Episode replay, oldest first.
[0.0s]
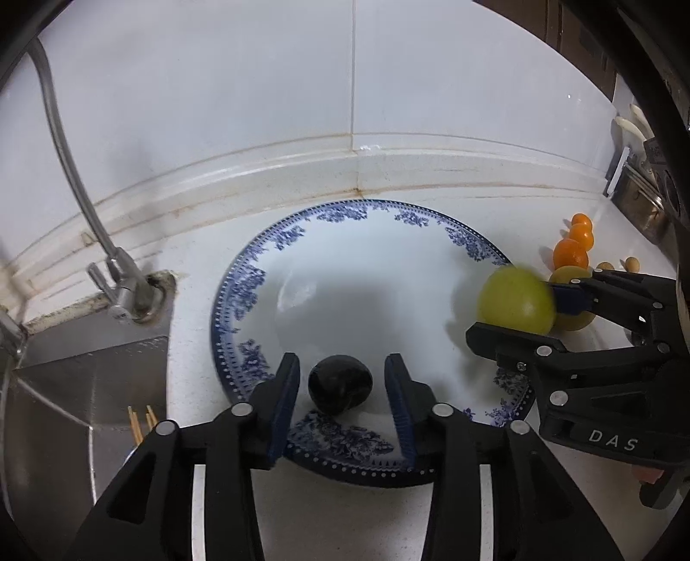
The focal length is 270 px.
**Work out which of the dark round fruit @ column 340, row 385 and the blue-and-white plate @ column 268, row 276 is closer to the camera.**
the dark round fruit

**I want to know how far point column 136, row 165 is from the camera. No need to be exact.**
17 cm

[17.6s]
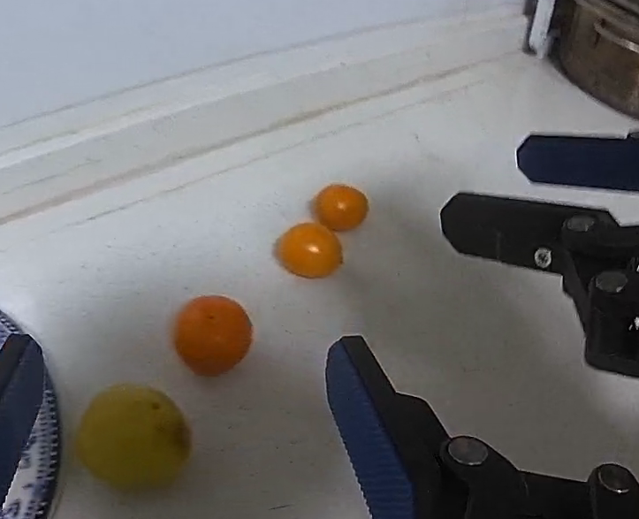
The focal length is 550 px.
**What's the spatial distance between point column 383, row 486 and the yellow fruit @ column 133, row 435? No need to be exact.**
15 cm

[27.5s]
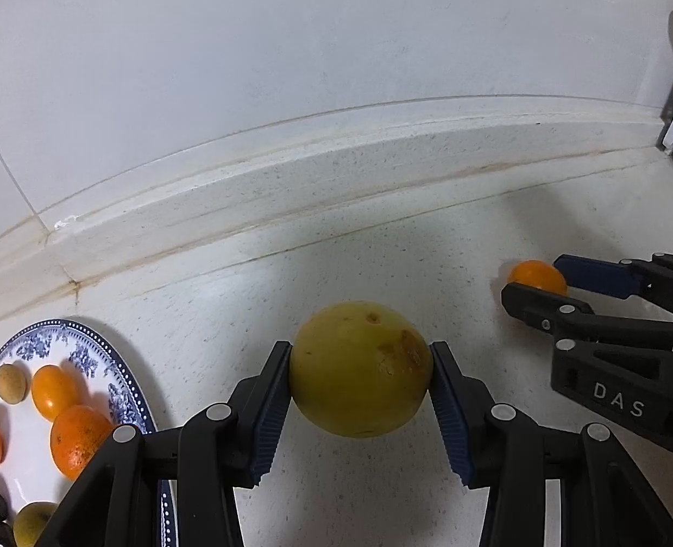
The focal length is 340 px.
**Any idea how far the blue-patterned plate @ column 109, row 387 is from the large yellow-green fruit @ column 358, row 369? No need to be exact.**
14 cm

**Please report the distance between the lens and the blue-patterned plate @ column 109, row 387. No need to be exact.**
14 cm

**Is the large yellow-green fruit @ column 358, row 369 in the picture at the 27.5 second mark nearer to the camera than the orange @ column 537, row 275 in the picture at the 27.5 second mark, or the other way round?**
the large yellow-green fruit

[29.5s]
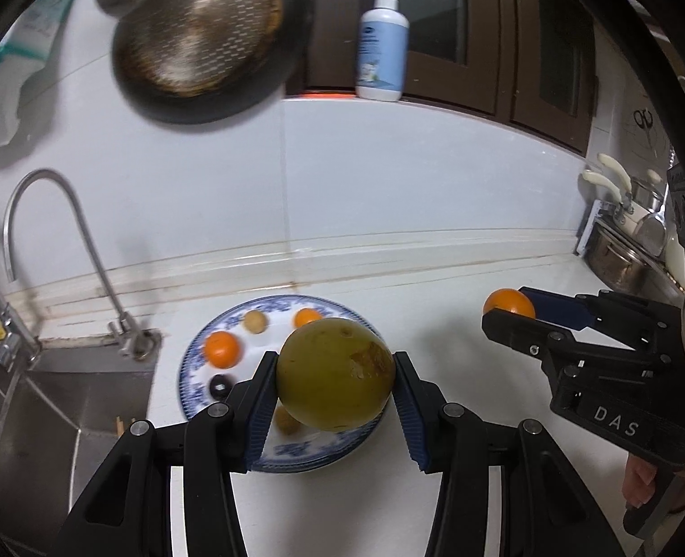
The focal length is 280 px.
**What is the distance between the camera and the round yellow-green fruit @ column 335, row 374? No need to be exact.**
9 cm

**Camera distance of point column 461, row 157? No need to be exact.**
35 cm

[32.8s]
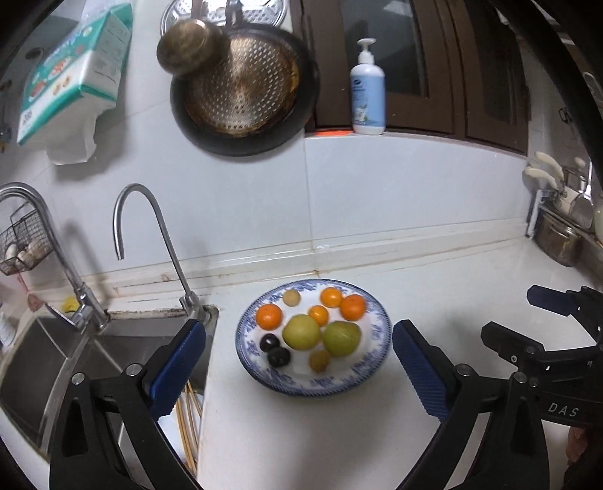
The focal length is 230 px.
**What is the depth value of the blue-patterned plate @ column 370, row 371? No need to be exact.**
24 cm

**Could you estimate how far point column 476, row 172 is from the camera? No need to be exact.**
38 cm

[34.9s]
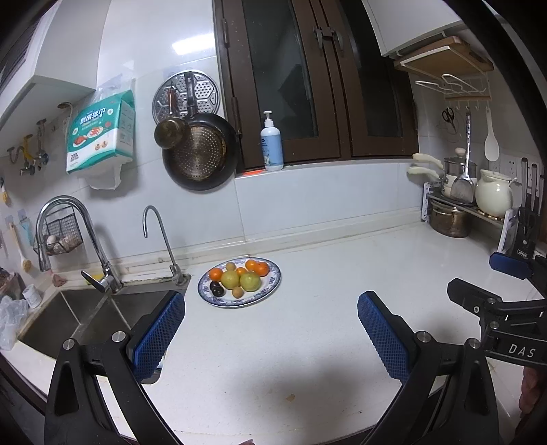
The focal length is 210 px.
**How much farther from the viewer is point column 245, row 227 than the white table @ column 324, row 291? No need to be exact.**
20 cm

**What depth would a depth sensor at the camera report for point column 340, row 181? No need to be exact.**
64 cm

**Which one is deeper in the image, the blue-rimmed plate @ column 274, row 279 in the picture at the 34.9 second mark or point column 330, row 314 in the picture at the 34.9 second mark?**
the blue-rimmed plate @ column 274, row 279 in the picture at the 34.9 second mark

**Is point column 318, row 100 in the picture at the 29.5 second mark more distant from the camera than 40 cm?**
no

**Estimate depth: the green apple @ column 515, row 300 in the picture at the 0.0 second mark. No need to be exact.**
11 cm

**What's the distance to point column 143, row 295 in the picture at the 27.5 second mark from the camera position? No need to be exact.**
19 cm

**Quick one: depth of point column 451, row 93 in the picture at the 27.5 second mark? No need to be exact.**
20 cm

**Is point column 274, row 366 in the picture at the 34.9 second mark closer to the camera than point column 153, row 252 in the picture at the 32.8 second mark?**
yes

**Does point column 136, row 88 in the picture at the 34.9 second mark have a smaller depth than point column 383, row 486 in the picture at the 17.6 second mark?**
no

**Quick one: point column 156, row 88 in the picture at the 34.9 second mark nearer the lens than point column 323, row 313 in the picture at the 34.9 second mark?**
no

